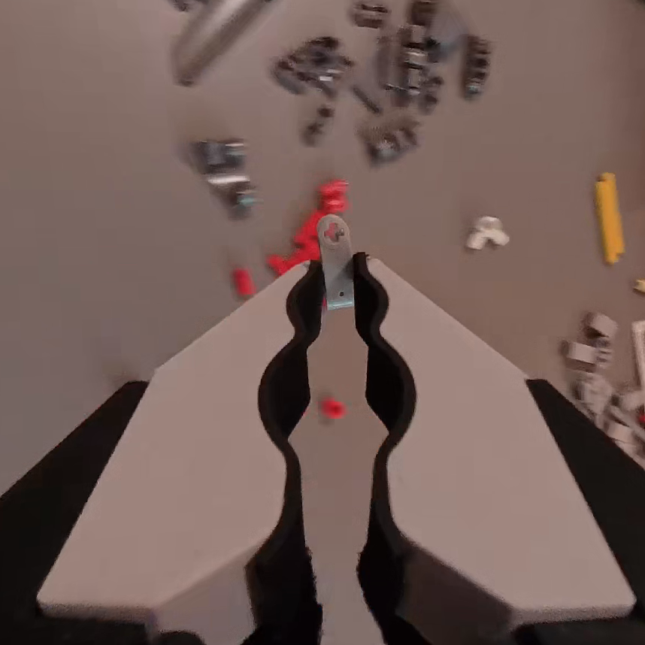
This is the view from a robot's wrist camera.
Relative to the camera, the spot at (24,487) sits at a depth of 7.7 cm.
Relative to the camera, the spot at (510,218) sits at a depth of 27.9 cm.
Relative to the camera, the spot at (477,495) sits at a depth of 7.5 cm.
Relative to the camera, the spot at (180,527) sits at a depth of 7.2 cm.
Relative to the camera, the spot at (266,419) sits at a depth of 8.7 cm.
